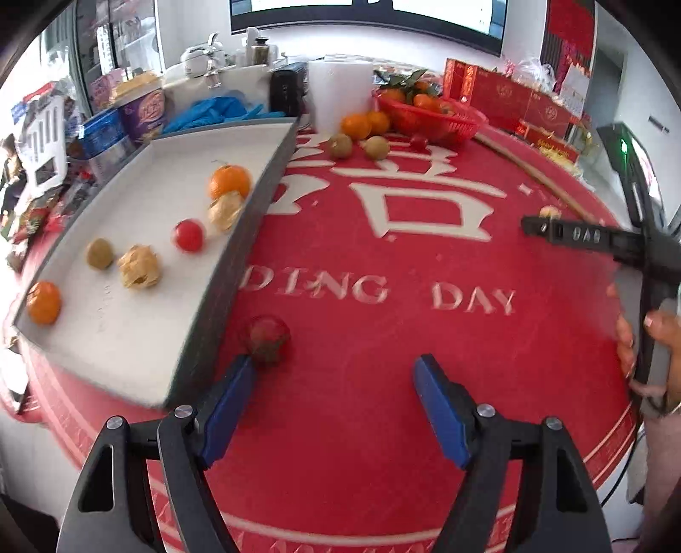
**Question:** Locate a blurred red tomato and estimate the distance from the camera (cm). Format: JSON
**Answer:** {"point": [267, 339], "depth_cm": 11}

**Question:** Depth reading at point column 347, row 316, in cm? No need to be exact. Format: JSON
**Answer:** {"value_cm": 14}

**Question:** Where along the depth axis is the grey-walled white tray at column 238, row 238, counting from the camera, in cm? No need to be exact. Format: JSON
**Answer:** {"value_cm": 14}

